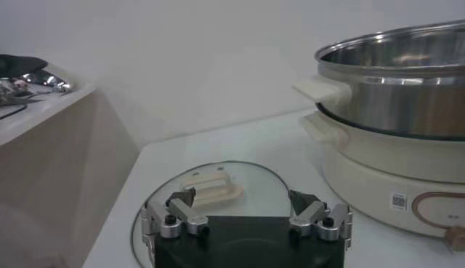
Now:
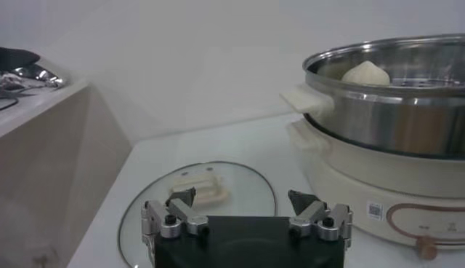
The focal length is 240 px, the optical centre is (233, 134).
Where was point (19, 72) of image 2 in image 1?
[27, 78]
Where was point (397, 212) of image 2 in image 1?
[423, 202]
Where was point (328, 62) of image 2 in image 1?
[340, 54]
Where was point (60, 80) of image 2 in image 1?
[68, 85]
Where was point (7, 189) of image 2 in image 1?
[17, 197]
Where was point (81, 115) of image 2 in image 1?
[88, 120]
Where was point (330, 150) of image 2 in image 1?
[348, 140]
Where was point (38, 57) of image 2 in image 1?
[46, 63]
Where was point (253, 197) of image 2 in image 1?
[267, 195]
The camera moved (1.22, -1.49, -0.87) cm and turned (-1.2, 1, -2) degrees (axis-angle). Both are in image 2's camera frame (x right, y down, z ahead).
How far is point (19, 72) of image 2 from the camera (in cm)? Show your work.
In image 1: (27, 78)
Lens distortion: small
Without the rotation = (27, 78) rotated by (1.2, -1, 2) degrees = (21, 64)
Shift in y = 64 - 72 = -8 px, too small to triangulate
Depth by eye: about 54.8 cm
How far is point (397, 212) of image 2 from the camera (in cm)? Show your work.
In image 1: (423, 202)
Lens distortion: small
Without the rotation = (423, 202) rotated by (1.2, -1, 2) degrees = (413, 202)
Shift in x = 413 - 397 = 16 px
Pixels from centre = 413 - 233 = 180 px
Depth = (focal length * move right - pixels from centre * move ahead) / shift = (240 * 1.22 - 180 * (-0.87)) / 16 = (292.8 - (-156.6)) / 16 = 449.4 / 16 = 28.1 cm
